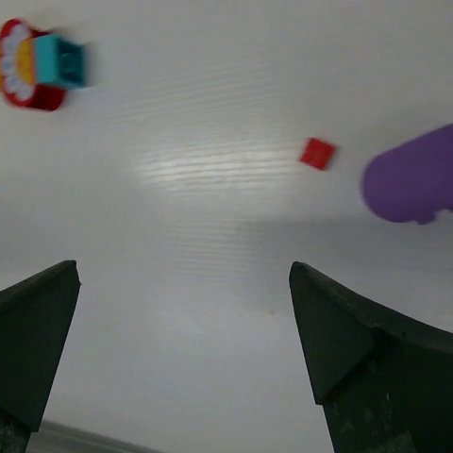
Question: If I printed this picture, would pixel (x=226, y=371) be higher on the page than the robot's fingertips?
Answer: No

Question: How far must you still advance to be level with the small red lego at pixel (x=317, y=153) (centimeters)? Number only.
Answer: 9.5

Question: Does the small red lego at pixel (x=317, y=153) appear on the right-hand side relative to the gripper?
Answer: Yes

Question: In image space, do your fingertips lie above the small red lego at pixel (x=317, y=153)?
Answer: No

